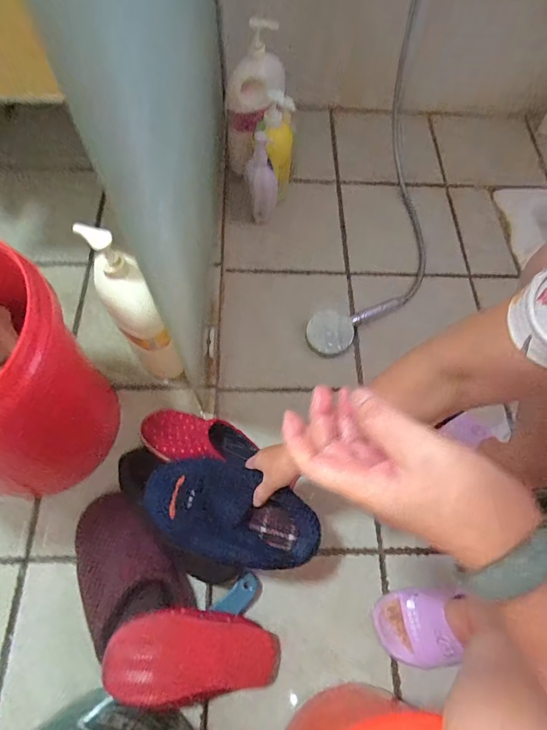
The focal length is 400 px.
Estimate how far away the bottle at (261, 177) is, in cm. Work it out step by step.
Opposite edges: (255, 133), (270, 216)
Physical span ~ 19.5 cm
Span in pixels = sqrt((270 - 255)**2 + (216 - 133)**2) = 84 px
Depth = focal length * physical span / span in pixels = 400 * 19.5 / 84 = 92.9 cm
